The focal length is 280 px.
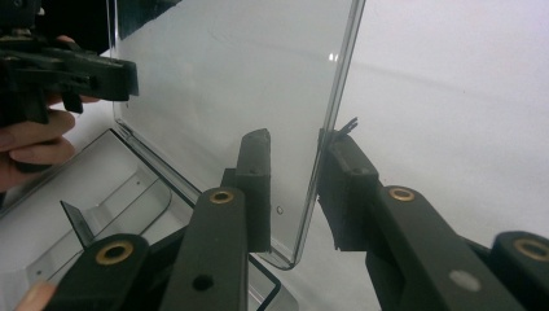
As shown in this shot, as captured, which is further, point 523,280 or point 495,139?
point 495,139

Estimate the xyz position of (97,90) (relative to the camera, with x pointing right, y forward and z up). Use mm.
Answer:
(-117, 185, 43)

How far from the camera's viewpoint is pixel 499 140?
0.16m

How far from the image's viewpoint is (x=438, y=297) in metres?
0.04

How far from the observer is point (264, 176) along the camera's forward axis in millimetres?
77

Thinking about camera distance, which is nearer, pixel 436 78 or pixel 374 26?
pixel 436 78

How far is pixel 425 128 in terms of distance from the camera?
0.18 m

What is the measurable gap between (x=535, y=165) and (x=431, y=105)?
0.07m

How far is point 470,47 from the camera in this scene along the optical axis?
0.21 m

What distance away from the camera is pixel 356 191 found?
7.6cm

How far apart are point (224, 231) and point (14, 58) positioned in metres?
0.20

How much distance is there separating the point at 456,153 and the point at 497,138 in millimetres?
25

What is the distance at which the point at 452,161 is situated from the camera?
16.1 centimetres

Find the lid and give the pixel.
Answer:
(227, 78)

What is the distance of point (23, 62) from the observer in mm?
174

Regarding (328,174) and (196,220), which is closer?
(196,220)

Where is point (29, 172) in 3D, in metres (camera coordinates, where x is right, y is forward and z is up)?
(-0.193, 0.220, -0.014)

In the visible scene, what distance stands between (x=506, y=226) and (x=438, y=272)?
4.68 inches
